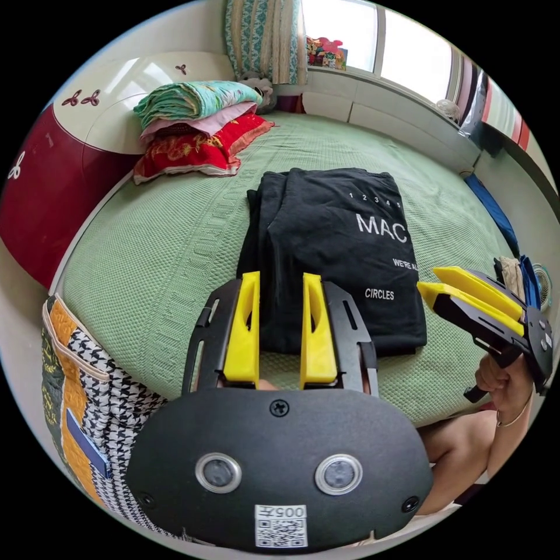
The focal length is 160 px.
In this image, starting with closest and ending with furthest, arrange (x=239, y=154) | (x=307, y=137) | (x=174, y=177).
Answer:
(x=174, y=177) → (x=239, y=154) → (x=307, y=137)

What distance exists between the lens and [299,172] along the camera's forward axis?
0.32m

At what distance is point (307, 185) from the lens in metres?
0.29

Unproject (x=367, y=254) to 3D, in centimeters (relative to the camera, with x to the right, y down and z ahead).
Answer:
(13.8, -5.0, 24.2)

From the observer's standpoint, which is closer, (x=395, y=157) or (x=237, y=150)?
(x=237, y=150)

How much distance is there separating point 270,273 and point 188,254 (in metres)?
0.17

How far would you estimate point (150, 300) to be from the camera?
0.747ft

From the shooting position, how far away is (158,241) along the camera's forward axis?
0.28m

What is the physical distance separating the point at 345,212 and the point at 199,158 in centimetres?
46.9

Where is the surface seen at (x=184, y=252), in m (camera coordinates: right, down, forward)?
(-0.184, -0.060, 0.274)

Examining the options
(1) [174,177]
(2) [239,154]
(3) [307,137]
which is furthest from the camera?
(3) [307,137]

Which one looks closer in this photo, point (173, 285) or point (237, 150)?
point (173, 285)

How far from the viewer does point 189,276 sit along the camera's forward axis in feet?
0.84

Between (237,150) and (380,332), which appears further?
(237,150)

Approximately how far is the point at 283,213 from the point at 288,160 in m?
0.36

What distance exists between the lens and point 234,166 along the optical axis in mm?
419

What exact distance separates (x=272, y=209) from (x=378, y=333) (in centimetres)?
25.4

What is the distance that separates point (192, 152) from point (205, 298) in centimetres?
49.1

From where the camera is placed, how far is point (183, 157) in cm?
37.8

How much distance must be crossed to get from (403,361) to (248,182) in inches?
20.26

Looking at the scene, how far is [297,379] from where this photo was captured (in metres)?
0.20

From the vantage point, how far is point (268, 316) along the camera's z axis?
8.16 inches

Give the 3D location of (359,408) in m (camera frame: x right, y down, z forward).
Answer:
(0.028, 0.045, 0.046)
